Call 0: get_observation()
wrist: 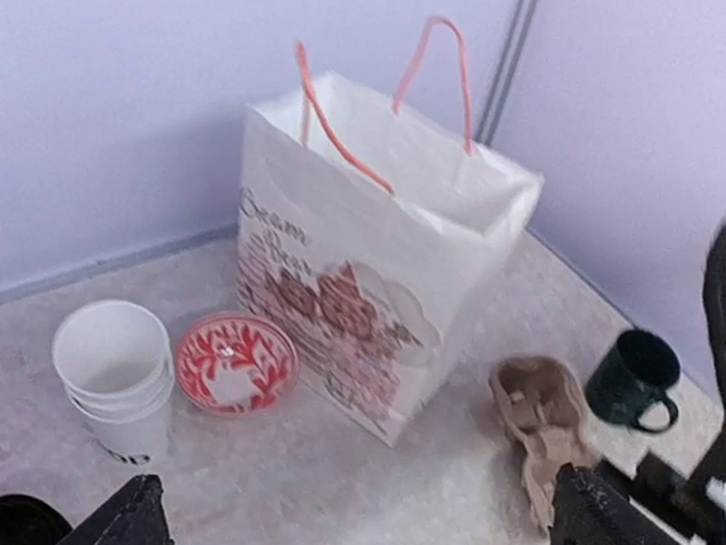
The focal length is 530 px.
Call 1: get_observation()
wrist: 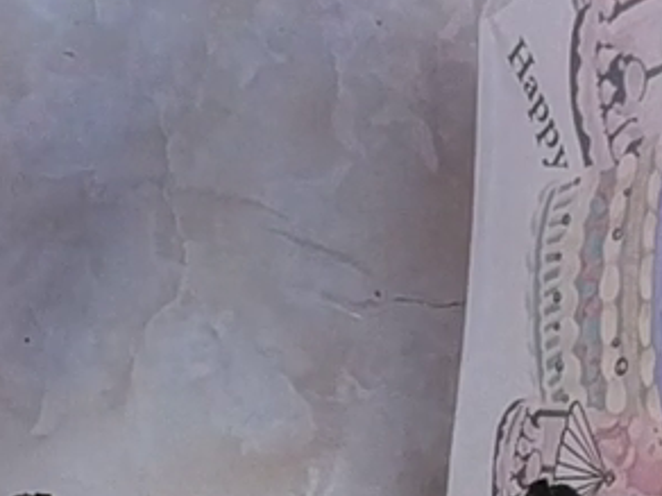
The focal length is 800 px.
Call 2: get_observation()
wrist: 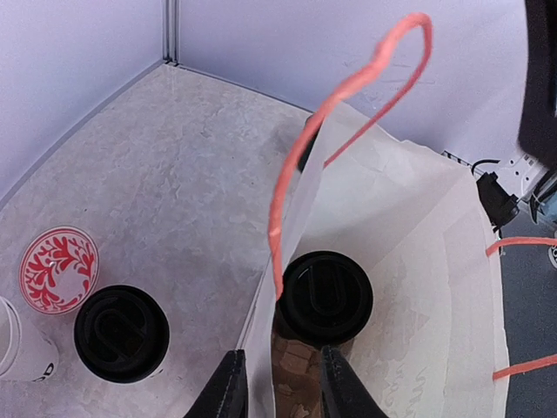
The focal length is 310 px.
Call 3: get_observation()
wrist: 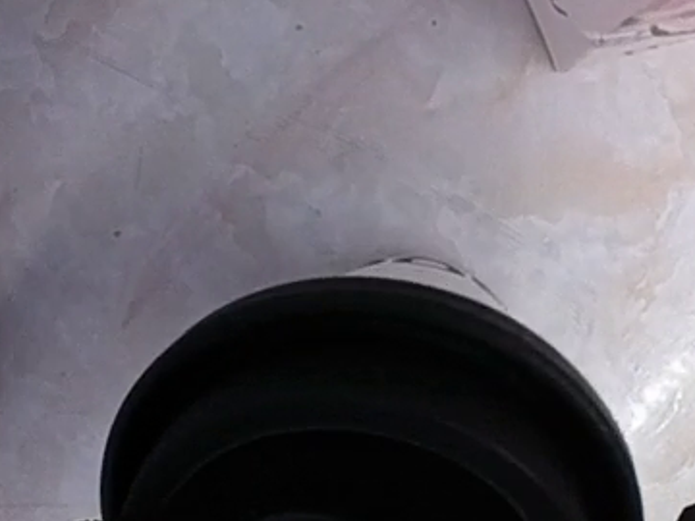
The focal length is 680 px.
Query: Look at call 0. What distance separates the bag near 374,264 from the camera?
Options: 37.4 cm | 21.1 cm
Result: 37.4 cm
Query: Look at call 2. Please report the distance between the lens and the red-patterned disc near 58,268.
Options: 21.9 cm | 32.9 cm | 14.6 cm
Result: 32.9 cm
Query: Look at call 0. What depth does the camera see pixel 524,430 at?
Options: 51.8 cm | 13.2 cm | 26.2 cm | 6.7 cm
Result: 51.8 cm
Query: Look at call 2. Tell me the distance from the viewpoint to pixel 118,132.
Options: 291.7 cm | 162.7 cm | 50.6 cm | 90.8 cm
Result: 50.6 cm
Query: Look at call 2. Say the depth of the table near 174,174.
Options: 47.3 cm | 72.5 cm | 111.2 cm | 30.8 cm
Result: 47.3 cm
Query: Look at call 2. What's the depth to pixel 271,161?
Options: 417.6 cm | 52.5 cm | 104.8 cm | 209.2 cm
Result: 52.5 cm
